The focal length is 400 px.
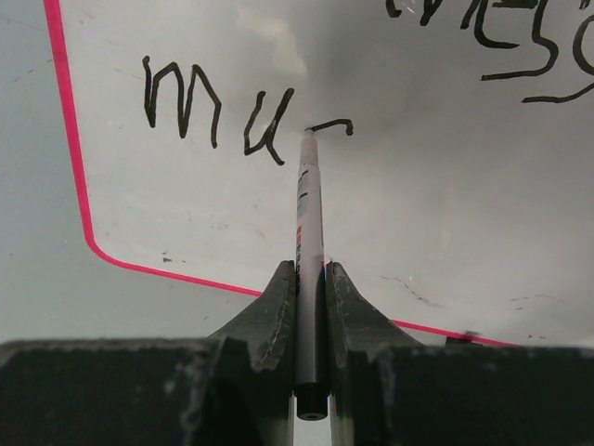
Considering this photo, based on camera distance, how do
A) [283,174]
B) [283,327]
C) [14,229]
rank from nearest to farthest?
1. [283,327]
2. [283,174]
3. [14,229]

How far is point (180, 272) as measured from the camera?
11.24 inches

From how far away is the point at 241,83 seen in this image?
7.05 inches

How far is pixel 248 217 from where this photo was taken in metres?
0.240

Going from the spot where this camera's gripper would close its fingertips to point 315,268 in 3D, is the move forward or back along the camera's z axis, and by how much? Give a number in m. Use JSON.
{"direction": "back", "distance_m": 0.020}

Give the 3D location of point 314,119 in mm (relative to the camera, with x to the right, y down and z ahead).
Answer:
(8, -49, 189)

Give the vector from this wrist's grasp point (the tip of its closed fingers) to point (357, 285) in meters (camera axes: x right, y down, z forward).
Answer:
(0.036, 0.026, 0.130)

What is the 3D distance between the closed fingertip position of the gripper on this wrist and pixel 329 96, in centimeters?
8.1

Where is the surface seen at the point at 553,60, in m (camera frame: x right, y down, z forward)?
(0.106, -0.067, 0.159)

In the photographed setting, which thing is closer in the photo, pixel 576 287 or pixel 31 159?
pixel 576 287

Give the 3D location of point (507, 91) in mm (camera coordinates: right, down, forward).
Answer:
(92, -58, 170)

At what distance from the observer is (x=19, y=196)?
0.298m

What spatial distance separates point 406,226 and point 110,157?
16.9 cm

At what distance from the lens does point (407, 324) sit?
0.311 m

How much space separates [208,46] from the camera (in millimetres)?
169

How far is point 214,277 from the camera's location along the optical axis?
0.942 ft

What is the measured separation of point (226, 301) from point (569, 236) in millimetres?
240

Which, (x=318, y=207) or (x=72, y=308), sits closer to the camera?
(x=318, y=207)

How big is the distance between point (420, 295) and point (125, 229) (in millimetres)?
205

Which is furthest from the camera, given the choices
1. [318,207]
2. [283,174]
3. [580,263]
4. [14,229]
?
[14,229]

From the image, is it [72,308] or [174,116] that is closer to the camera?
[174,116]

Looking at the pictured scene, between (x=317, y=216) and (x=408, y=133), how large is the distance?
0.071 meters

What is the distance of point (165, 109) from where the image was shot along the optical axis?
19.3cm

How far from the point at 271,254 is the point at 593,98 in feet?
0.623

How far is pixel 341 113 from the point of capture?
18.5 centimetres

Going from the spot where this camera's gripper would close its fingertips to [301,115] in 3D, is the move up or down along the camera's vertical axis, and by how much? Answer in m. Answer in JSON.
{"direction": "up", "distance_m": 0.068}

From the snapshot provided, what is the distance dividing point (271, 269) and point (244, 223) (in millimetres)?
46
